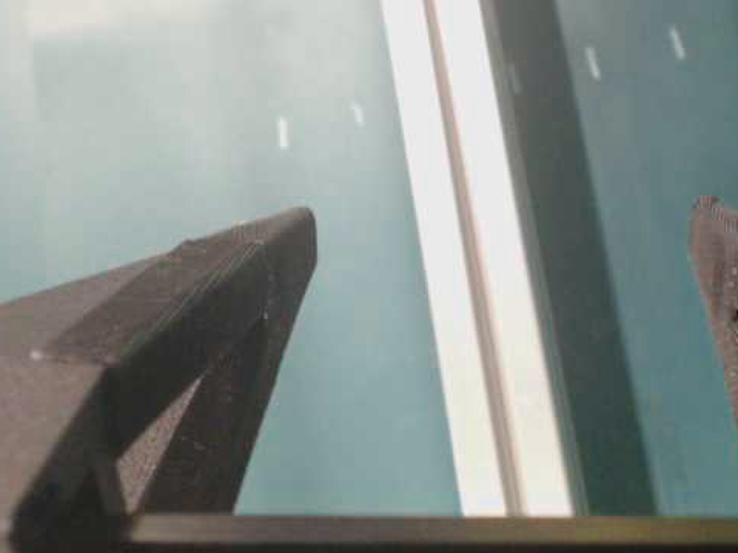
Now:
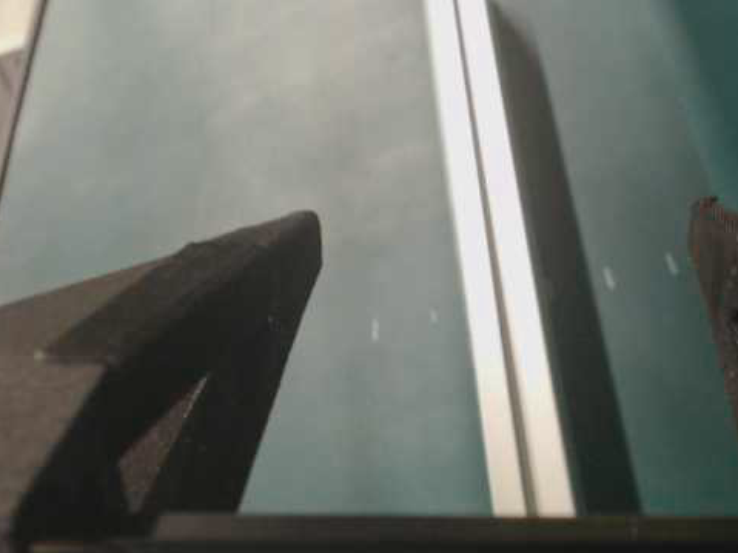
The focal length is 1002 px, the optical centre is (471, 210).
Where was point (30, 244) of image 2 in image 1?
out of view
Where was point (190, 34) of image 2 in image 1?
out of view
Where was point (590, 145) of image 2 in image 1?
out of view
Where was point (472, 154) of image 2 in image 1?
out of view
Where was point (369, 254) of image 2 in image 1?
[266, 23]
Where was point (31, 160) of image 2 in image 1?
out of view
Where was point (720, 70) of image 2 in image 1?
out of view
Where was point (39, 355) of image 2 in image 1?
on the gripper
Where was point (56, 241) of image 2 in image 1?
out of view
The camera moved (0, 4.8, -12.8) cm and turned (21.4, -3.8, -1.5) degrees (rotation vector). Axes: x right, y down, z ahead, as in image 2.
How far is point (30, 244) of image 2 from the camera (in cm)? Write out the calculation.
In image 1: out of view, so can't triangulate
Depth by eye ≈ 56.8 cm
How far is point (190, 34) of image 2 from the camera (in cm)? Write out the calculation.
In image 1: out of view, so can't triangulate
Depth by eye ≈ 65.5 cm
